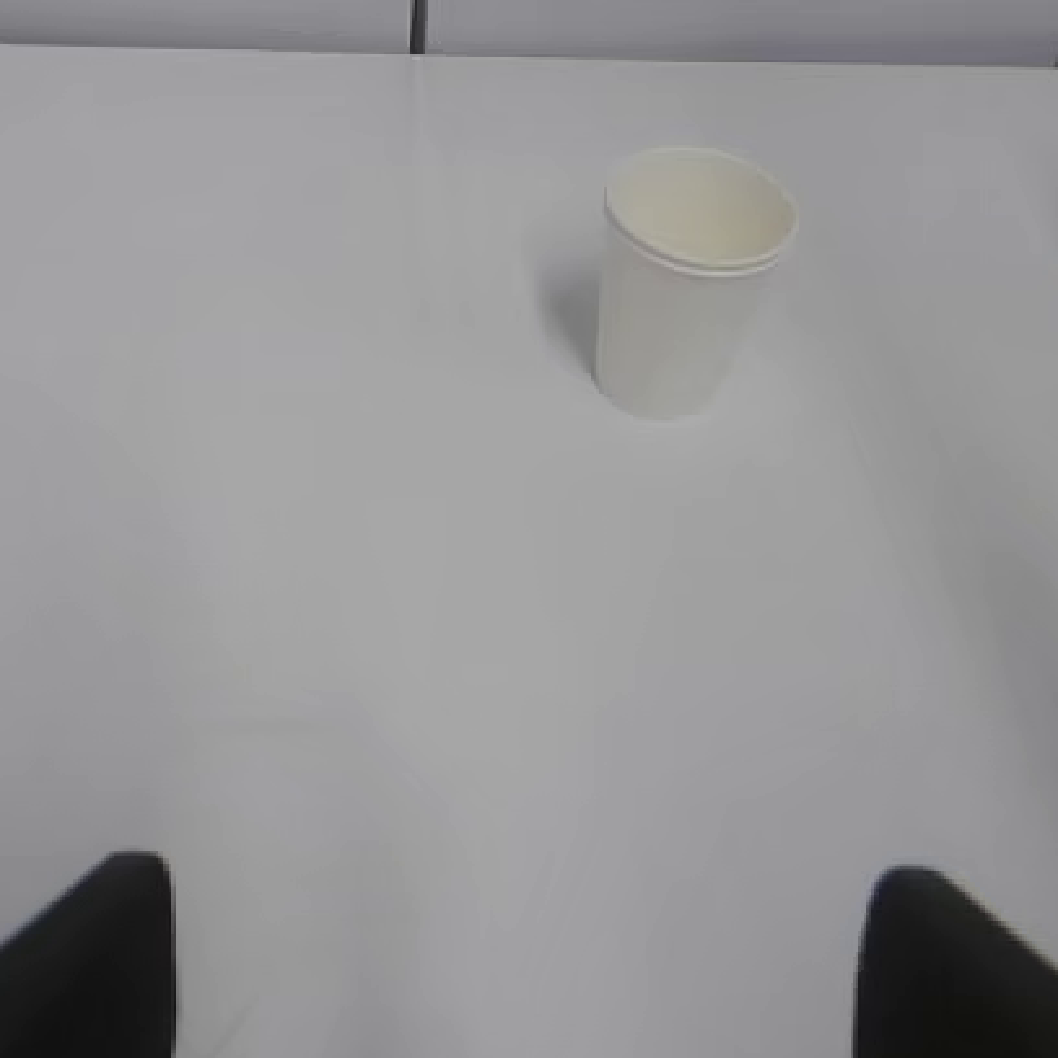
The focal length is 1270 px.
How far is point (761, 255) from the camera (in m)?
0.442
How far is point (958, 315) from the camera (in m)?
0.578
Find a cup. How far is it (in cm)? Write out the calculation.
Position in the image: (688, 278)
Edges: (686, 413), (704, 149)
Apparent size = sqrt((704 - 686)**2 + (413 - 149)**2) = 265 px
True size ~ 9.9 cm
Distance from the camera = focal length * true size / apparent size = 1270 * 9.9 / 265 = 47.4 cm
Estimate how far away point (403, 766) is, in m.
0.400
